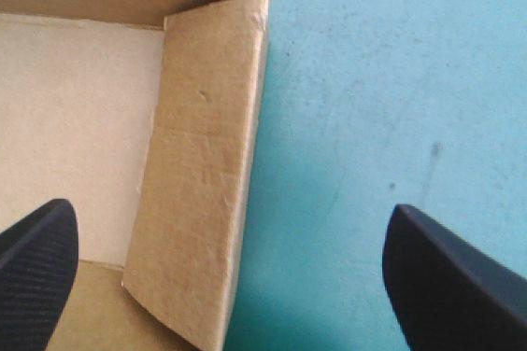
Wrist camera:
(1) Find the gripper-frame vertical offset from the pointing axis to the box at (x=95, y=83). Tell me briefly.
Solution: It's 2.8 cm down.
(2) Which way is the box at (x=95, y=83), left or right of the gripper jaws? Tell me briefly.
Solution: That's left.
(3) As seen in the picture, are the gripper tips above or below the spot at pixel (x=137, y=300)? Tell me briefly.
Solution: The gripper tips appear above the spot at pixel (x=137, y=300) in the picture.
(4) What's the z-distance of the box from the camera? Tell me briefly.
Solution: It's about 34.3 cm away.
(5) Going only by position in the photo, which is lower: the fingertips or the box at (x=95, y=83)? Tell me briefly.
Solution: In the photo, the fingertips appear lower than the box at (x=95, y=83).
